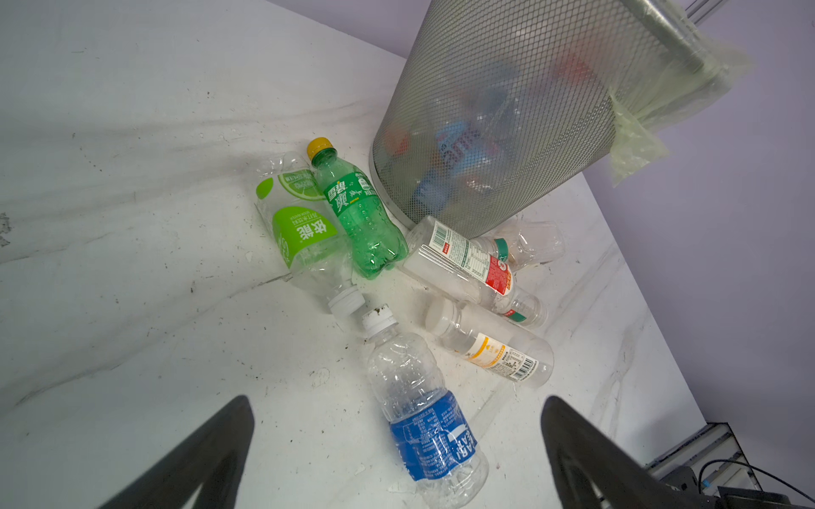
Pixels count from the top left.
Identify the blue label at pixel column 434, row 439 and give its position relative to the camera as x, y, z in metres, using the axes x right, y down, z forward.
(0.028, 0.143, 0.232)
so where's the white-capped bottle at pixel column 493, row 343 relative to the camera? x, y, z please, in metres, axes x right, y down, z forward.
(0.101, 0.093, 0.306)
